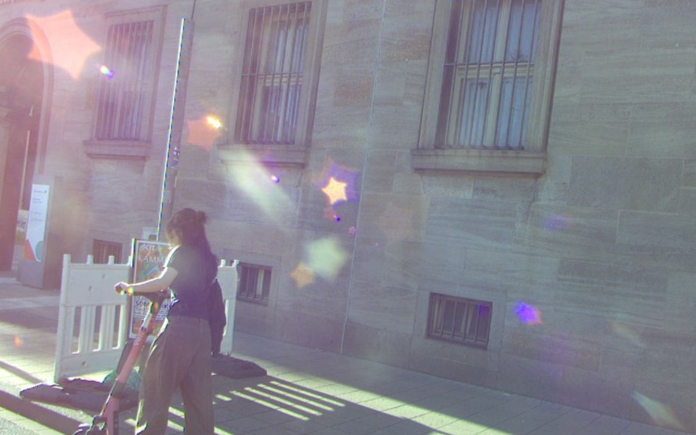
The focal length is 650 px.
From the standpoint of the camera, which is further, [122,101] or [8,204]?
[8,204]

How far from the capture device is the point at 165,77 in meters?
11.0

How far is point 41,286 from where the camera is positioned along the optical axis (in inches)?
461

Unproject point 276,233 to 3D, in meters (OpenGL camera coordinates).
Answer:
(-0.99, -0.22, -9.21)

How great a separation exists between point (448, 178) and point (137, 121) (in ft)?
19.2

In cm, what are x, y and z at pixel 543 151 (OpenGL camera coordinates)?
(215, 70, -703)

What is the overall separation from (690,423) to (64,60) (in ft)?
39.0

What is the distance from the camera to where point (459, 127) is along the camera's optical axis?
8084mm

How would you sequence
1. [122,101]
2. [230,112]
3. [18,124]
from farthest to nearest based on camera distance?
[18,124] → [122,101] → [230,112]

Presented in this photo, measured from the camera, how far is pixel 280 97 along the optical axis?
31.0 ft

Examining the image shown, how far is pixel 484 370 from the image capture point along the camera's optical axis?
23.4 ft

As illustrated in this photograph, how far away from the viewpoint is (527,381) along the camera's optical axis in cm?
682

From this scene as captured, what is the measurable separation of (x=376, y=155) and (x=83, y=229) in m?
6.19

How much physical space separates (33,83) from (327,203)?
32.6 ft

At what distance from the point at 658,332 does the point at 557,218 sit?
1533 millimetres

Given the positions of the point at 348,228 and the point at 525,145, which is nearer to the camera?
the point at 525,145

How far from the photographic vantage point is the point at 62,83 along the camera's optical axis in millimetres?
12676

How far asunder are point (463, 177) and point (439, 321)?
67.2 inches

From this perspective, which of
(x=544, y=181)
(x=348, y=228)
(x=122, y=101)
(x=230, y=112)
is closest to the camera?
(x=544, y=181)

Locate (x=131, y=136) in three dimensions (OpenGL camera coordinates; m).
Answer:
(-3.59, 1.29, -11.34)

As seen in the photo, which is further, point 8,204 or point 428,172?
point 8,204

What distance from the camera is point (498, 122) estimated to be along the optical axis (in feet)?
24.3

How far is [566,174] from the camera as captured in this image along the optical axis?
6.87m
